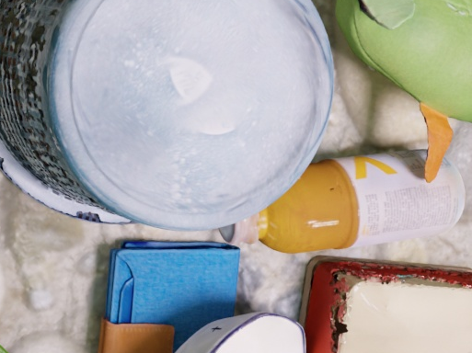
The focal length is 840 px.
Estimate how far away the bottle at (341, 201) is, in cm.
63.5
